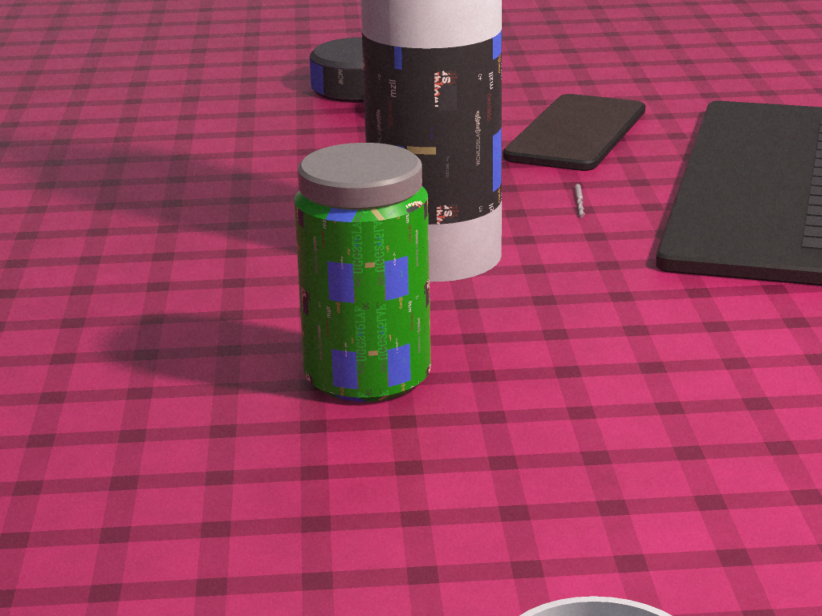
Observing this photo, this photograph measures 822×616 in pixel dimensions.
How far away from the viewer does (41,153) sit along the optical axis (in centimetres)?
130.9

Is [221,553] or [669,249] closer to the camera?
[221,553]

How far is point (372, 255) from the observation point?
0.882 meters

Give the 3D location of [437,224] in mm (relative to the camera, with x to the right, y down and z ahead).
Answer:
(17, -53, 1054)

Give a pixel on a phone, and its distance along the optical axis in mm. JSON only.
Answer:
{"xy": [575, 132], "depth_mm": 1302}

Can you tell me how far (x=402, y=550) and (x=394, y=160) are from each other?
22.4 centimetres

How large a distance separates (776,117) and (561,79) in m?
0.216

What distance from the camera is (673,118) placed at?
1353 millimetres

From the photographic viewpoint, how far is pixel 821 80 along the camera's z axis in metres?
1.435

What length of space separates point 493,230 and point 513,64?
0.453 m

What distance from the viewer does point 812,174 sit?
3.928 ft

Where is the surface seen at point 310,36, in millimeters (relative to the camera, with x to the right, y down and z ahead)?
(-97, -261, 1594)

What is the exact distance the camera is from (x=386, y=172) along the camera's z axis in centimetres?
88.3

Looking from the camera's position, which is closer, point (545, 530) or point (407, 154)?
point (545, 530)

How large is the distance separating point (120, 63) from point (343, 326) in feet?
2.318

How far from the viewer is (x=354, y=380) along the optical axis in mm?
914

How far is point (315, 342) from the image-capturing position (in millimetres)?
917

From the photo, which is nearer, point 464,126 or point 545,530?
point 545,530
